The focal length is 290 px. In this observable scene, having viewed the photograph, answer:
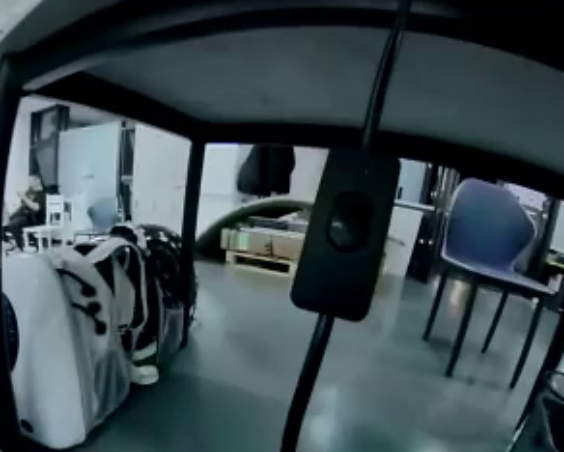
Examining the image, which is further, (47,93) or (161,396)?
(161,396)

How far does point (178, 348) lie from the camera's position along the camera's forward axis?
0.916 meters

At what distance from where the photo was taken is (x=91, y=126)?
4.020 metres

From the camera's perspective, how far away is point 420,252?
2949 millimetres

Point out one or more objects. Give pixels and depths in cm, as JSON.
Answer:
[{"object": "blue chair", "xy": [489, 232], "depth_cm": 124.0}]

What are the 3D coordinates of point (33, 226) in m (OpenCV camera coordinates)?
(-3.475, -0.234, 3.536)

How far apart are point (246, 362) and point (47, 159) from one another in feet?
17.419

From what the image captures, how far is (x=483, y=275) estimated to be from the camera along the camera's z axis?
3.135ft

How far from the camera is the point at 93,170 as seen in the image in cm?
399.2

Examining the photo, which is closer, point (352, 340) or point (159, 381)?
point (159, 381)

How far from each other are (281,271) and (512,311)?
2116mm

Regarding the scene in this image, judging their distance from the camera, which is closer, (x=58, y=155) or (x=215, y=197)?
(x=215, y=197)

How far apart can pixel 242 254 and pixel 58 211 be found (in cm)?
306.1

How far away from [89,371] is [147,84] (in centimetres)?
56.4

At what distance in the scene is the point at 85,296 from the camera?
53.5 cm

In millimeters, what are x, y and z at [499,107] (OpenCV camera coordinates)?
(311, -196, 392)

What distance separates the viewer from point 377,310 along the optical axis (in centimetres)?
166.9

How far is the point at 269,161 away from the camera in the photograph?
10.094 ft
